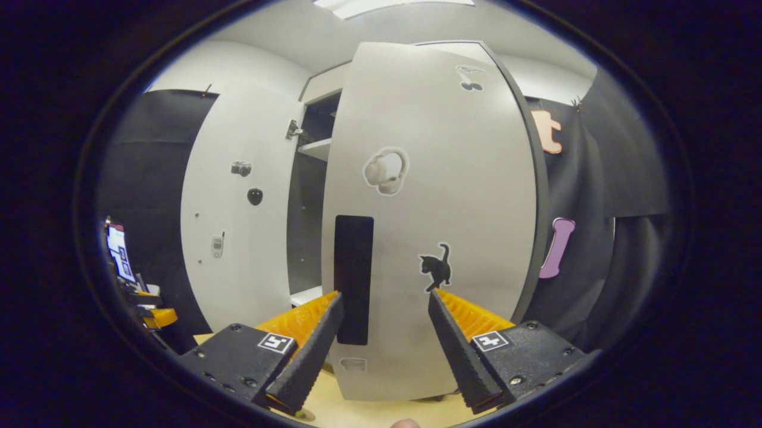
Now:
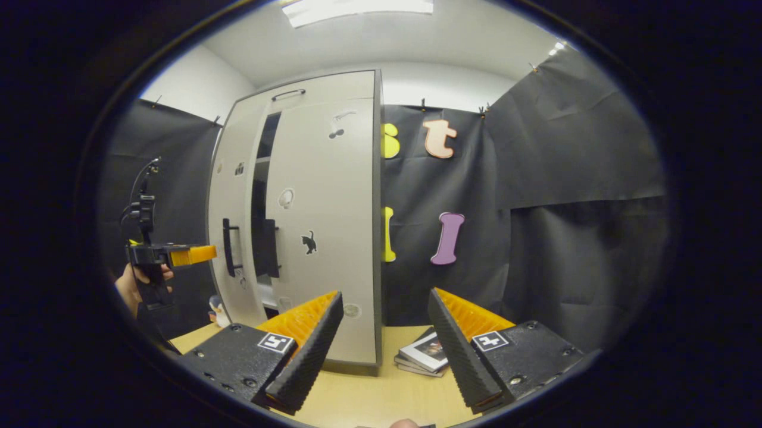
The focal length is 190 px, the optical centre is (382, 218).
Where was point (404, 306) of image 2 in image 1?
hidden
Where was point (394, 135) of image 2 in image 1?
hidden
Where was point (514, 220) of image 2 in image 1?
[618, 231]
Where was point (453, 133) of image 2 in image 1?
[558, 126]
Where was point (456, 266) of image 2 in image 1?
[557, 280]
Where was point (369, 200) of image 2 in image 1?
[532, 195]
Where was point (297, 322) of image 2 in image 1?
on the gripper
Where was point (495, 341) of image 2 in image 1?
on the gripper
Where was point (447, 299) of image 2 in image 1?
on the gripper
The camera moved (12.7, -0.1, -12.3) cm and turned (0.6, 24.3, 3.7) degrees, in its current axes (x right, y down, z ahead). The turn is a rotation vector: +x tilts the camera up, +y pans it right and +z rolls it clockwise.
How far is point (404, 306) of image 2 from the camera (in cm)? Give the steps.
Match in image 1: hidden, so can't triangulate
Depth by eye ≈ 94.3 cm
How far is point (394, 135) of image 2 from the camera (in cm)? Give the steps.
Match in image 1: hidden, so can't triangulate
Depth by eye ≈ 94.6 cm
